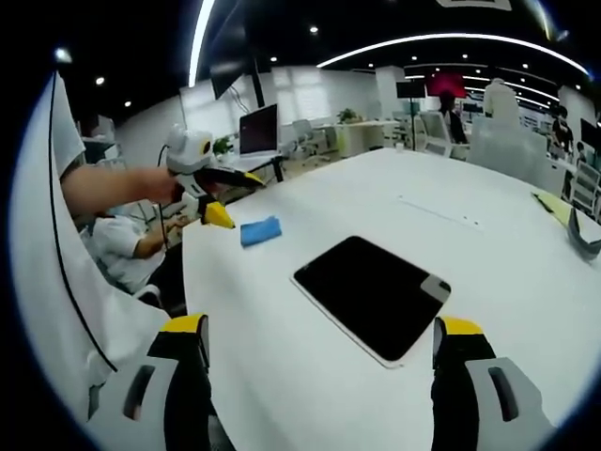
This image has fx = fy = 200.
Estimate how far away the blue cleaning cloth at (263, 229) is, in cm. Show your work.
True size: about 10.1 cm
Edge pixels: (241, 236), (279, 225)
Size in the image = sqrt((279 - 241)^2 + (236 - 225)^2) = 40 px
Depth = focal length * true size / size in the image = 200 * 10.1 / 40 = 50.5 cm
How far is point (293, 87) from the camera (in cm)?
393.1
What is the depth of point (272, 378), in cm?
18.9
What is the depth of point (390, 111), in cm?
488.5
